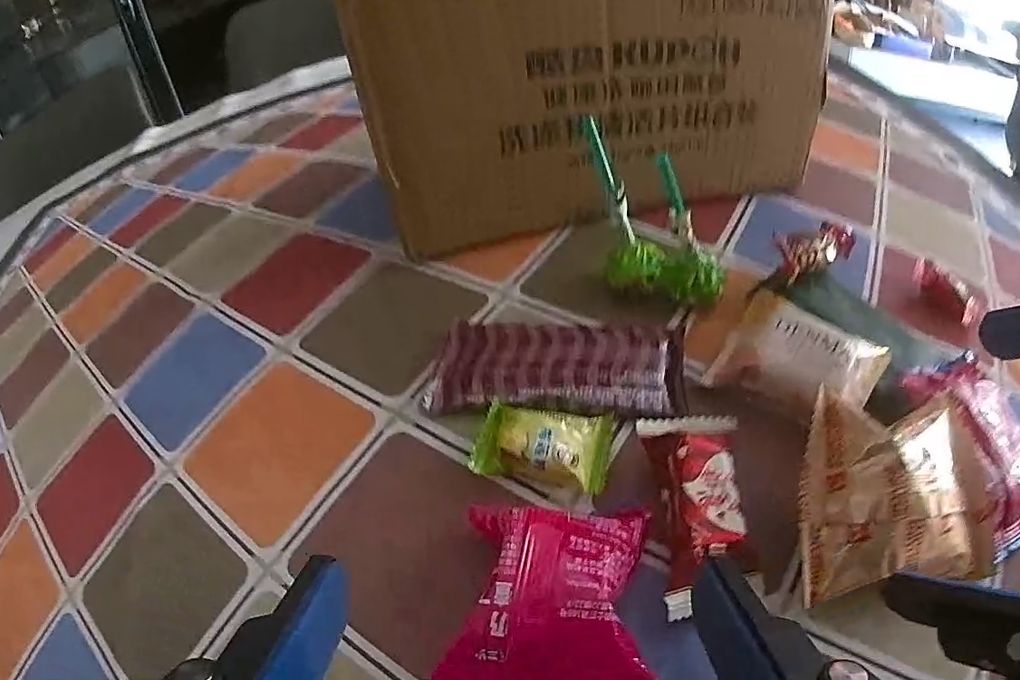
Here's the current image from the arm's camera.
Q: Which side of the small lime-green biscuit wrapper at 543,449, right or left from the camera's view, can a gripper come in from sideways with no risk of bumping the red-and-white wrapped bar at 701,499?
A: left
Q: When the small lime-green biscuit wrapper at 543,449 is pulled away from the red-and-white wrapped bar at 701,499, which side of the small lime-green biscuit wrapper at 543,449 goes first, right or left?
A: left
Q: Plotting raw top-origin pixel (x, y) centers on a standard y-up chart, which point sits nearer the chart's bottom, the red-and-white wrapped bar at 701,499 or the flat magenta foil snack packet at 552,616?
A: the red-and-white wrapped bar
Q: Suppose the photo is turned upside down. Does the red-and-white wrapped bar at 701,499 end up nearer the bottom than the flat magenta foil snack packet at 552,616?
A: yes
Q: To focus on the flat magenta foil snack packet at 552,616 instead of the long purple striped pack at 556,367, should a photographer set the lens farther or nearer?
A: nearer
